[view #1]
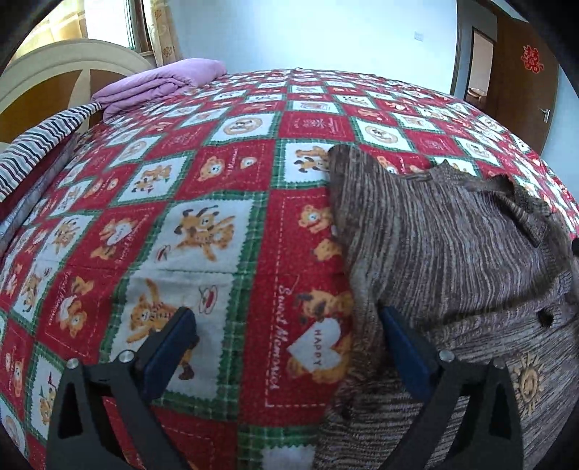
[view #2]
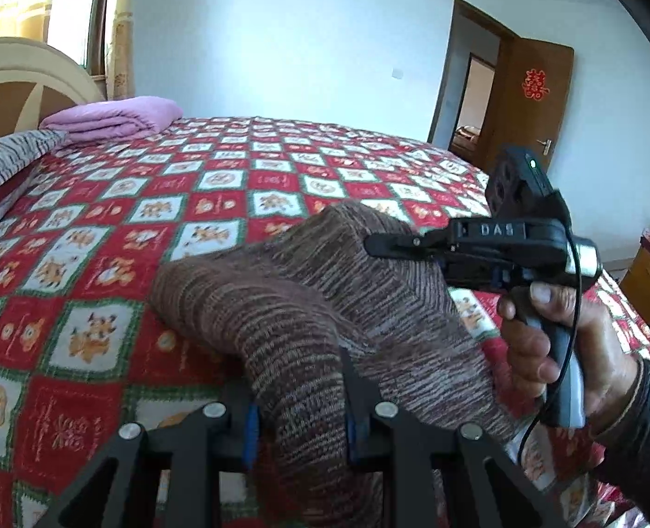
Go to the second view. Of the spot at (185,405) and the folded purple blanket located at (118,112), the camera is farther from the folded purple blanket located at (118,112).
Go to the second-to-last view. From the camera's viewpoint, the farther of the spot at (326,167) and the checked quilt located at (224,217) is the spot at (326,167).
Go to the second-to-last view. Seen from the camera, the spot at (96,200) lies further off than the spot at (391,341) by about 5 in.
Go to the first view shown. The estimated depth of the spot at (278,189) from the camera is 7 in.
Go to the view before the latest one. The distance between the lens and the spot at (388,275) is 5 in.
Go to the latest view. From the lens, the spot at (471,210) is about 24 in away.
